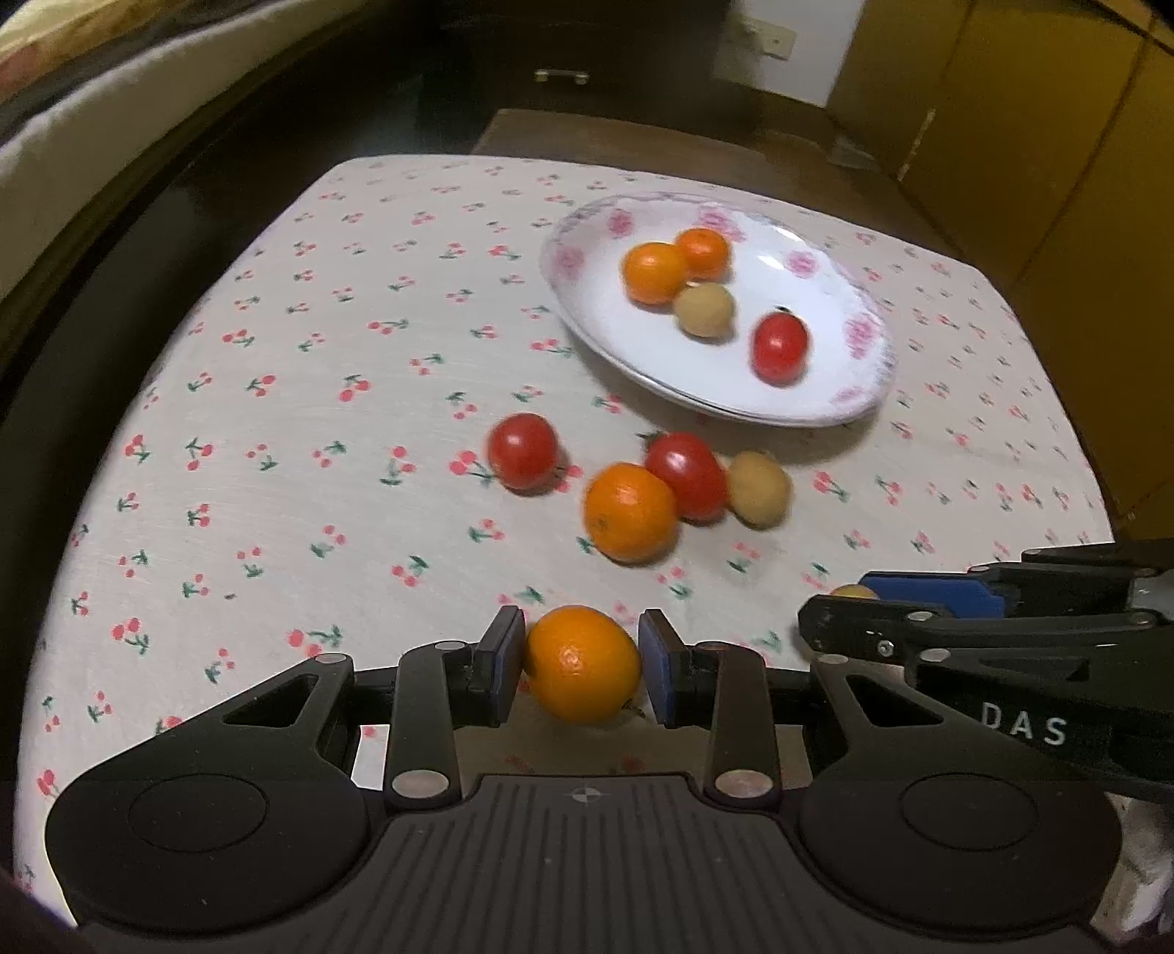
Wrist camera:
(1) Does the orange at column 580, row 660 have a width larger than 7 centimetres?
Solution: No
(2) Please determine how far apart the orange at column 580, row 660 and the white flowered plate at column 776, row 269 are.
Solution: Approximately 27.9 centimetres
(3) How far from the cherry-print cloth at column 295, row 492 is the yellow fruit at column 760, row 485?
Solution: Approximately 18.6 centimetres
(4) depth of the white flowered plate
Solution: Approximately 30.9 centimetres
